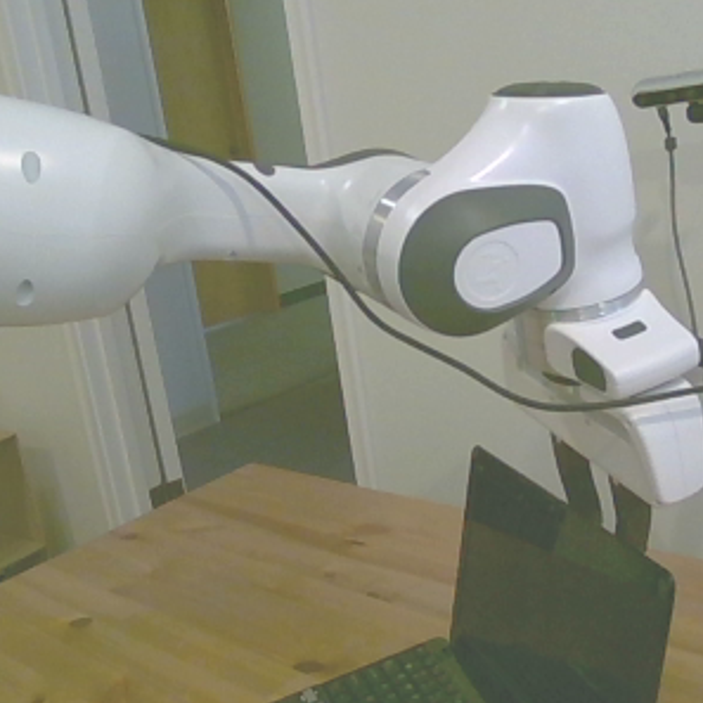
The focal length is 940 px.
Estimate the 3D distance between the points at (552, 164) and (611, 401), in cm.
14.7
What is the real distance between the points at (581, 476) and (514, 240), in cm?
25.5
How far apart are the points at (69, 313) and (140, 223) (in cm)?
5.3
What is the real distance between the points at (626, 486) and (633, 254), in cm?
15.6
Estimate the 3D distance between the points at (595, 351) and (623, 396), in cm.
3.2
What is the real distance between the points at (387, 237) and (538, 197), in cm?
8.7
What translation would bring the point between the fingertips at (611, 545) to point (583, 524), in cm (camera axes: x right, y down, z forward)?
-1.8, -1.3, 1.8
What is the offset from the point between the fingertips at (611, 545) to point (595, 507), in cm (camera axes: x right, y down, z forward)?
-0.9, -2.6, 1.7
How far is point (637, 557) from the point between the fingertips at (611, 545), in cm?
3.8
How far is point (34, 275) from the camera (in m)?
0.41
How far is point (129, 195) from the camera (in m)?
0.43
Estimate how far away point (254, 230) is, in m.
0.58
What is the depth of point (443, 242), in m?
0.51
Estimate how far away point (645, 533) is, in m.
0.66
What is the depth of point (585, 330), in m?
0.57
